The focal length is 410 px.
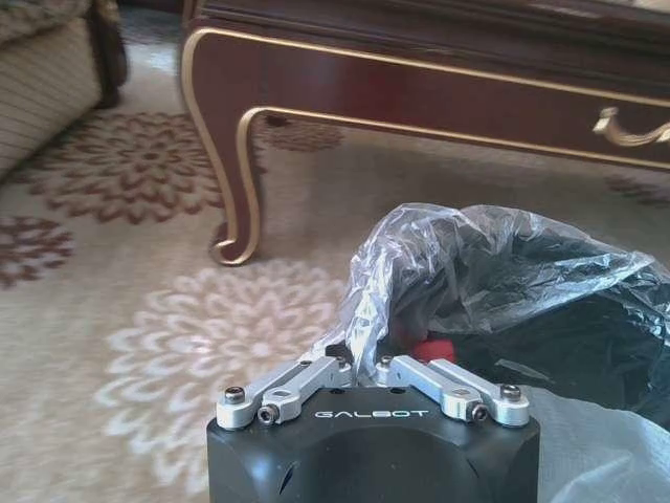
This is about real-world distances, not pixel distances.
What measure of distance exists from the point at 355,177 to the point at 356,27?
59.3 cm

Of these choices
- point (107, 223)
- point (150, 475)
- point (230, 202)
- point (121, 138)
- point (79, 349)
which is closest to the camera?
point (150, 475)

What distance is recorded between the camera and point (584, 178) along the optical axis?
133.4 centimetres

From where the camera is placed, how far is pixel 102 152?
1011mm

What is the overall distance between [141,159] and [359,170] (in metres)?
0.56

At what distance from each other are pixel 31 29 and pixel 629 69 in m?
1.00

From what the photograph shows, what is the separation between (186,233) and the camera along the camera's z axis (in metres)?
0.82

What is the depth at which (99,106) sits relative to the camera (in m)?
1.18

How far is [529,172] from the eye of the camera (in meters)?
1.31

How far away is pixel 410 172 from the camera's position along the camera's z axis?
3.864 ft

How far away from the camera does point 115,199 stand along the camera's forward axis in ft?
2.87

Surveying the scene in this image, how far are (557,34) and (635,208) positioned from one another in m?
0.95

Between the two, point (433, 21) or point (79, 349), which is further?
point (79, 349)

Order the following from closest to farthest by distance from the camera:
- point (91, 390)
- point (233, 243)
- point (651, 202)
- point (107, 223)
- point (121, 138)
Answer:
point (91, 390) → point (233, 243) → point (107, 223) → point (121, 138) → point (651, 202)

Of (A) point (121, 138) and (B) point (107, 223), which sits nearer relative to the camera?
(B) point (107, 223)

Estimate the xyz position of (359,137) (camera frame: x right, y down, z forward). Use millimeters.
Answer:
(75, -380, 1315)

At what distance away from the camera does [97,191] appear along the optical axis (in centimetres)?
88.7

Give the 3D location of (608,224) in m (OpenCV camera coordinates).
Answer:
(0.741, -0.087, 1.111)

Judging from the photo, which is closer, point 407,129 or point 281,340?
point 407,129

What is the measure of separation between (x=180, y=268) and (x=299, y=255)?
226 millimetres

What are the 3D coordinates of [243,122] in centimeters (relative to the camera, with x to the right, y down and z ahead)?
(-13.5, -19.7, 60.0)

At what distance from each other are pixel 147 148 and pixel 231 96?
598mm

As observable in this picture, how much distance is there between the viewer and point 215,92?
1.878 ft
